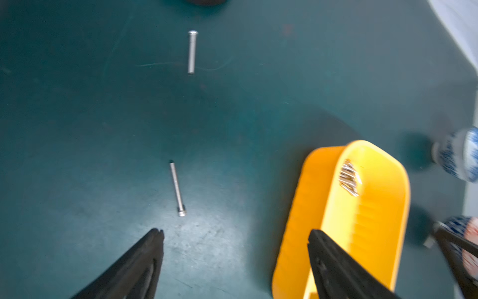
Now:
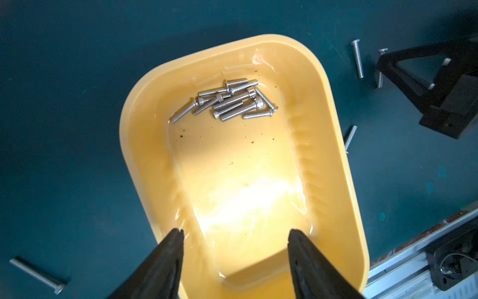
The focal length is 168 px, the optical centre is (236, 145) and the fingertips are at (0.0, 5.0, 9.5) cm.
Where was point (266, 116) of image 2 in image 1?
[350, 193]
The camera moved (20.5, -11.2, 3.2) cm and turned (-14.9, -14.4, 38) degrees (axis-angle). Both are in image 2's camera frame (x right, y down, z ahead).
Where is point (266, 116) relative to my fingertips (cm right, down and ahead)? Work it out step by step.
Same point in image 1: (350, 193)
Lens distortion: small
Corrected for the turn = (350, 193) rotated by (14.9, 14.4, -38) degrees = (419, 39)
Disparity in x = 419 - 266 = 153 px
Pixels from centre = 419 - 236 = 183 px
Depth = (focal length · move right - pixels from centre · move ahead) / disparity = (168 · 20.5 - 183 · 3.2) / 153 = (3444 - 585.6) / 153 = 2858.4 / 153 = 18.7 cm
Right of the camera ≈ 3.3 cm
Down from the camera ≈ -3.0 cm
Offset = (right, down, depth) - fingertips = (3.3, -3.0, 18.7) - (0.0, 5.0, 9.5) = (3.3, -8.0, 9.2) cm
Would closing now pinch that exact spot? no
